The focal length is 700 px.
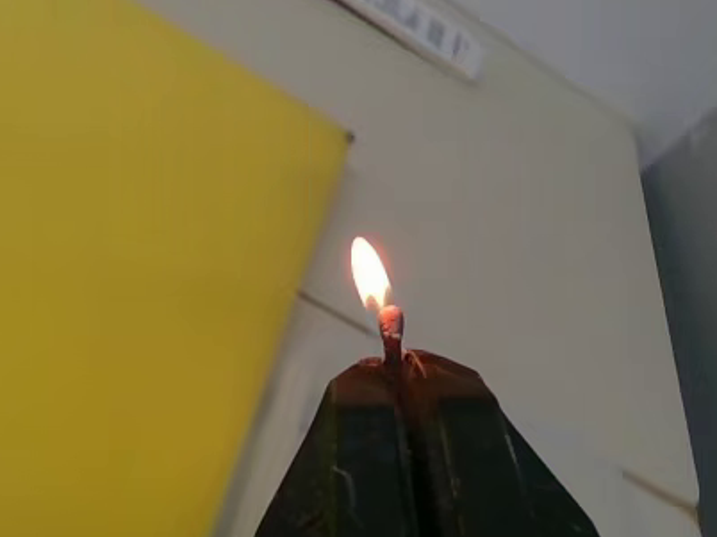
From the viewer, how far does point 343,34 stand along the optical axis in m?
0.470

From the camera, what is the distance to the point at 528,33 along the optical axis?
61.2 centimetres

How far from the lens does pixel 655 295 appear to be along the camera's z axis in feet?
1.533

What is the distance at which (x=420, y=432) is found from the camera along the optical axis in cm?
7.7

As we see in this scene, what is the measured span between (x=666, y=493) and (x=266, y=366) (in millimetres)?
221

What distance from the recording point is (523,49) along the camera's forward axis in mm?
621

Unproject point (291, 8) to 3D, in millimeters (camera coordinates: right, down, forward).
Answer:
(-44, -168, 458)

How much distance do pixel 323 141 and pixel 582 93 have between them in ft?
1.144

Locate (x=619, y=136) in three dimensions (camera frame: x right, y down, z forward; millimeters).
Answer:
(224, -112, 608)

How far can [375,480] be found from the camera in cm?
6.8

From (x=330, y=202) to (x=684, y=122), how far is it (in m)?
0.436

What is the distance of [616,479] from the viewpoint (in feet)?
1.073

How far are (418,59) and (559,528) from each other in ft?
1.543

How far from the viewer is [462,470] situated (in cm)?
6.9

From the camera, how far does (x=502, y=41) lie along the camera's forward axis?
605 millimetres

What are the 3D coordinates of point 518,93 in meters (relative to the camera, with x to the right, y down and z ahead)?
(0.124, -0.135, 0.553)
